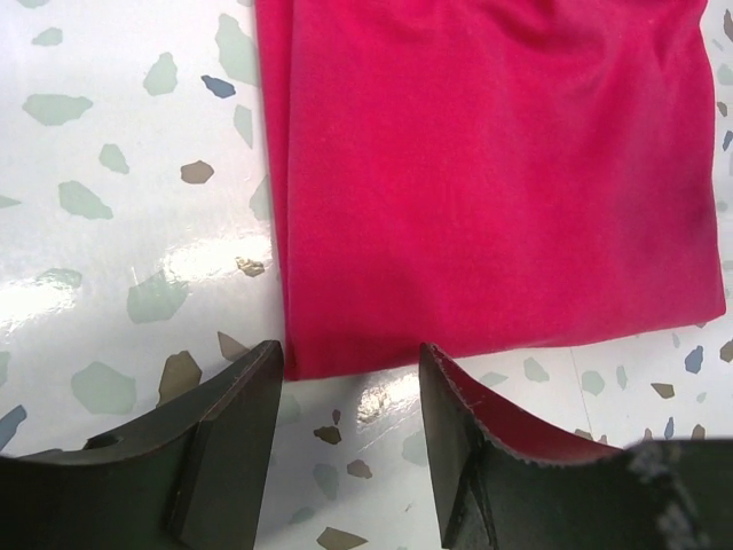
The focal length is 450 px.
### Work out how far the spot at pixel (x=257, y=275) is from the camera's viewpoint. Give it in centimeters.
15.2 centimeters.

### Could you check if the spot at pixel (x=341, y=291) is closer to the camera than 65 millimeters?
No.

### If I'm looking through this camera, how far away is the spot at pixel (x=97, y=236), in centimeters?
13.4 centimeters.

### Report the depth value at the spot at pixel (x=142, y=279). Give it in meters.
0.138 meters.

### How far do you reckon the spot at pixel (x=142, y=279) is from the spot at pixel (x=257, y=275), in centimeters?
3.5 centimeters.

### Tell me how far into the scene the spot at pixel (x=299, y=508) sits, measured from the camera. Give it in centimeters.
15.1 centimeters.

